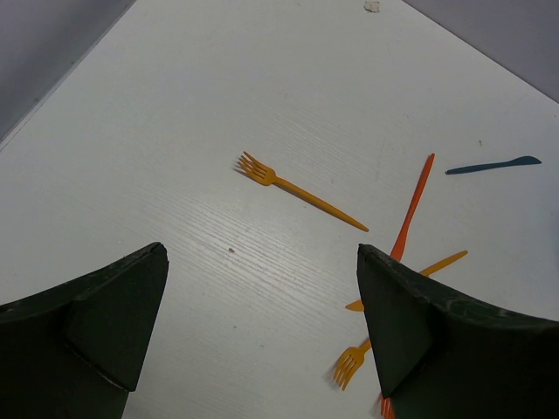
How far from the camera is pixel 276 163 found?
0.412 meters

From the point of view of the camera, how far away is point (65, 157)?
35.3 centimetres

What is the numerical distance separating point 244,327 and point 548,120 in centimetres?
59.0

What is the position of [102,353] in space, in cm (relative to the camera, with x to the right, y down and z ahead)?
(-4.8, 3.9, 9.5)

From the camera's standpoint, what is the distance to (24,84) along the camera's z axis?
371mm

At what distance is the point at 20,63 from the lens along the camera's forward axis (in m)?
0.365

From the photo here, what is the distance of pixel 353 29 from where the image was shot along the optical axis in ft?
1.647

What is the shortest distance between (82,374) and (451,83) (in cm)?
59.6

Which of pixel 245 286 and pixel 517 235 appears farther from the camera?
pixel 517 235

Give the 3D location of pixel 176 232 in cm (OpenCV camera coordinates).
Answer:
(-10.1, 2.1, 36.1)

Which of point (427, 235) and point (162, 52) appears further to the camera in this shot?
point (427, 235)

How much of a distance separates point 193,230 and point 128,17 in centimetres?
27.7

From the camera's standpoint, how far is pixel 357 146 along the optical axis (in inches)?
17.66

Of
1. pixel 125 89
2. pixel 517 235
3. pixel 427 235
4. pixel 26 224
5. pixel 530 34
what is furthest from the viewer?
pixel 530 34

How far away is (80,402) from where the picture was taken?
8.6 centimetres

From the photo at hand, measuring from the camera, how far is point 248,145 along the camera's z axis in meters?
0.409

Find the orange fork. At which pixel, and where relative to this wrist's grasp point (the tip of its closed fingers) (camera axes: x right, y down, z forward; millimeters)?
[297, 191], offset (34, -42, 258)

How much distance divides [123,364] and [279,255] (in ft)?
0.919
